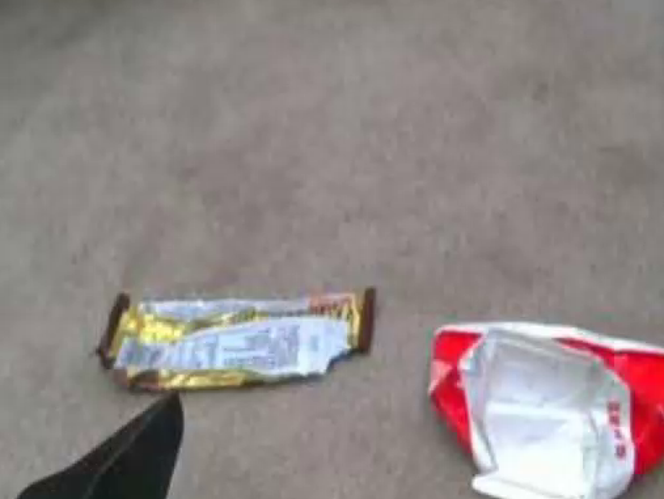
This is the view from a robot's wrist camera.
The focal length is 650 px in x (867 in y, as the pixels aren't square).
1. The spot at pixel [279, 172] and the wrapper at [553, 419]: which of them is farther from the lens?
the spot at pixel [279, 172]
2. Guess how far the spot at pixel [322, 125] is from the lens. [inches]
25.7 in
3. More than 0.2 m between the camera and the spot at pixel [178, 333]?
yes
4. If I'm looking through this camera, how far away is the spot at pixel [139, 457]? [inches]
4.4 in
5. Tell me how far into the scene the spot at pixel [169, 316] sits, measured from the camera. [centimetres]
50.4 cm
